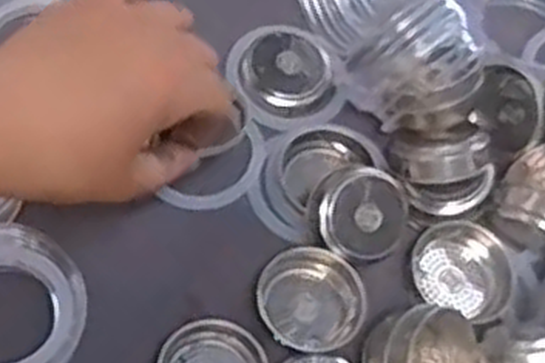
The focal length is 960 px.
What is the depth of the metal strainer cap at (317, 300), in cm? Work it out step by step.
Opposite edges: (255, 300), (367, 300)
Physical span: about 4.8 cm
Span in the image = 367 - 255 = 112 px
Distance = focal length * physical span / span in the image = 960 * 4.8 / 112 = 41.1 cm
